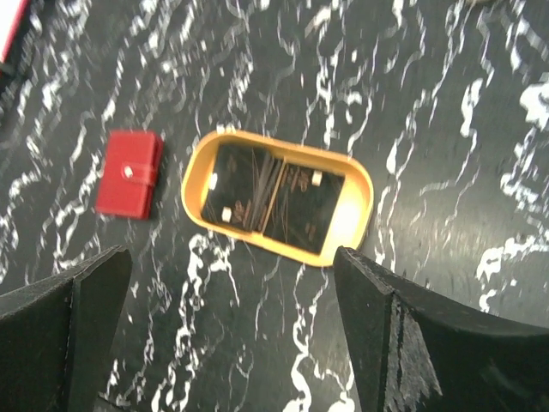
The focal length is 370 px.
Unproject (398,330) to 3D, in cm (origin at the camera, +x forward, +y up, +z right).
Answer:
(8.7, -2.9, 2.8)

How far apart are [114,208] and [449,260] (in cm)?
36.8

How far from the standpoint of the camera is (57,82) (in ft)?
1.750

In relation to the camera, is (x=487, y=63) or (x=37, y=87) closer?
(x=487, y=63)

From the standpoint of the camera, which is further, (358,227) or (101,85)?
(101,85)

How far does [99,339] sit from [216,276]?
0.297 metres

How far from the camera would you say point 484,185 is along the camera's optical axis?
1.136 ft

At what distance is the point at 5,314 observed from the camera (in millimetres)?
73

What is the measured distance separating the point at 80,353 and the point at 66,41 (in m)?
0.591

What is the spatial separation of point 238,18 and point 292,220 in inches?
10.34

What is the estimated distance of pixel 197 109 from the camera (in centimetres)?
45.1

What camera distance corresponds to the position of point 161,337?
414mm

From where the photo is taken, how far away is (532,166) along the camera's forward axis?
0.338m

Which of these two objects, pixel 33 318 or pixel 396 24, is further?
pixel 396 24

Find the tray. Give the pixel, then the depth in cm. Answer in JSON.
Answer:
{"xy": [304, 206], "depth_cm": 38.4}

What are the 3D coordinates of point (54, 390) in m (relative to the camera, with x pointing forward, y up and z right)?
(0.085, -0.045, -0.053)

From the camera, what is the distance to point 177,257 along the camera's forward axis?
16.75 inches

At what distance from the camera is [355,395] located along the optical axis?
1.139ft
